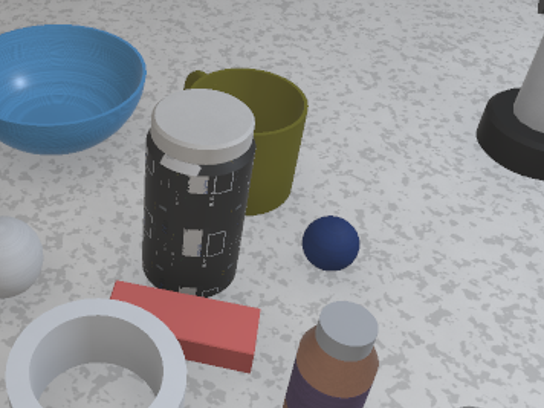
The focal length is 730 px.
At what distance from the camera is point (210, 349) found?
1.526 feet

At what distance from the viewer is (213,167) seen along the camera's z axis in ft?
1.428

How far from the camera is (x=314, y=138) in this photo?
0.675 metres

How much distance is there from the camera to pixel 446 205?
0.630 meters

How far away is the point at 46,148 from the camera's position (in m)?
0.564

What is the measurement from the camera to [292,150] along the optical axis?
22.29 inches

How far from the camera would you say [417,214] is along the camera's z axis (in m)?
0.617

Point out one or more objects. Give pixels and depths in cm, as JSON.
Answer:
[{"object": "jar", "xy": [196, 190], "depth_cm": 44.0}]

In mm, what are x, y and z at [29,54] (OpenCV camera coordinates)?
(-226, -142, 654)

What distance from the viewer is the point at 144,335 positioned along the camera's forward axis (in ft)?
1.412
